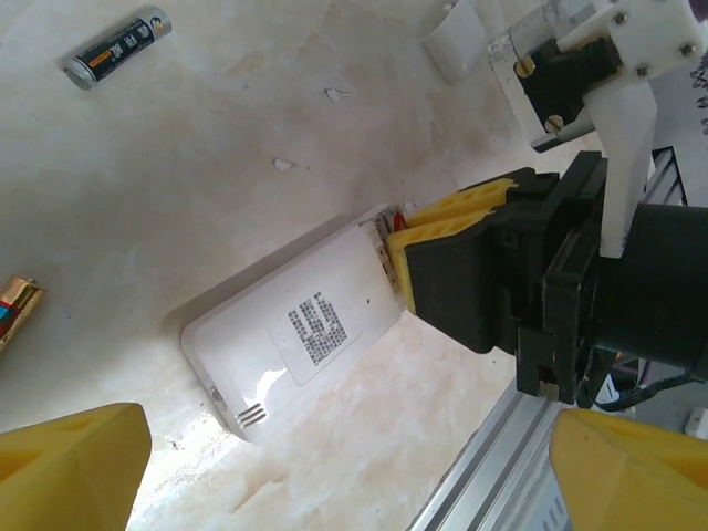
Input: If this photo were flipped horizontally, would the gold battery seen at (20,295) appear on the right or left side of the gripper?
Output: right
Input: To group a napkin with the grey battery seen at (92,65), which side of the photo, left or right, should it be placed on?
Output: left
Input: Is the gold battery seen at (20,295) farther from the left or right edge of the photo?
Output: right
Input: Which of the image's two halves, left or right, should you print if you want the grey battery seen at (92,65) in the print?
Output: left
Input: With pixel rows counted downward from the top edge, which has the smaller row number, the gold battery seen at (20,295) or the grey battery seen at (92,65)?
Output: the grey battery
